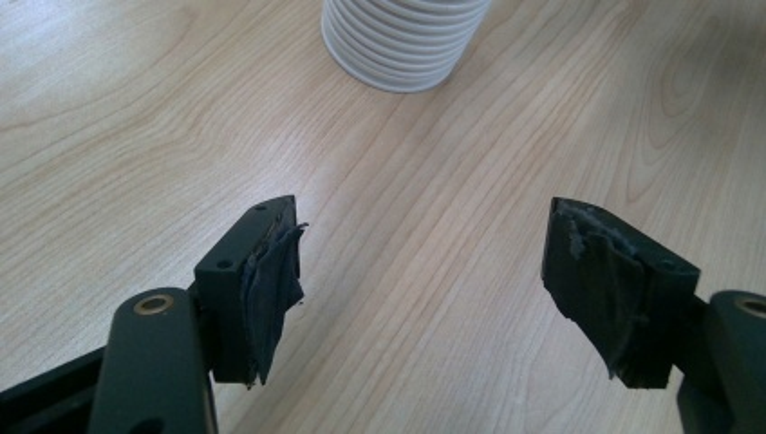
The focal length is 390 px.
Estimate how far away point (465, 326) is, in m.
0.157
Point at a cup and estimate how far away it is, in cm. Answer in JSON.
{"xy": [398, 40], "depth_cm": 16.3}
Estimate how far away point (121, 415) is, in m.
0.046
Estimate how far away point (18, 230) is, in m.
0.132
